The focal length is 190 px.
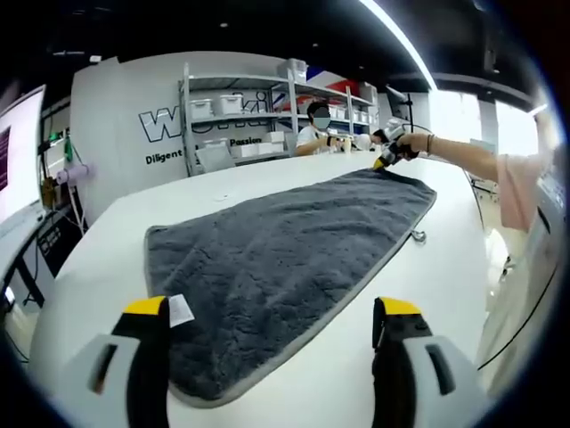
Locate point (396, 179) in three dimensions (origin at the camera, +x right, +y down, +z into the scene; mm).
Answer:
(388, -120, 544)

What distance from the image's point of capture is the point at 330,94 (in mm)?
2985

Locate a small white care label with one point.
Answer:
(181,309)

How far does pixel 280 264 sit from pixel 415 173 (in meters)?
0.851

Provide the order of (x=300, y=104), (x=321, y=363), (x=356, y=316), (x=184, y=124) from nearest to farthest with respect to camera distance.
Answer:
(x=321, y=363) → (x=356, y=316) → (x=184, y=124) → (x=300, y=104)

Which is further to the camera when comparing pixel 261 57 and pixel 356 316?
pixel 261 57

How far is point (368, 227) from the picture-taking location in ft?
0.919

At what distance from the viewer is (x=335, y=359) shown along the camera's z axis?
0.106 m

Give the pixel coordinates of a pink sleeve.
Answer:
[517, 192]

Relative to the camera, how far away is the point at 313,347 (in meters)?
0.120

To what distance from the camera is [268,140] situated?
2541mm

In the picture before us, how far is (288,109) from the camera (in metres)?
2.795

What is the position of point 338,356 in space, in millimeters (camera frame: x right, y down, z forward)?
(43, 108, 109)

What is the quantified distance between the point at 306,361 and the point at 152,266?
0.242 m

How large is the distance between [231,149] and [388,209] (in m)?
2.327

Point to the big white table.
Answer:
[116, 259]

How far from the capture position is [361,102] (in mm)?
3567

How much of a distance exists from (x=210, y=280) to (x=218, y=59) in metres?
3.193

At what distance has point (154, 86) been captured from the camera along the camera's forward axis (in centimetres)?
162.1
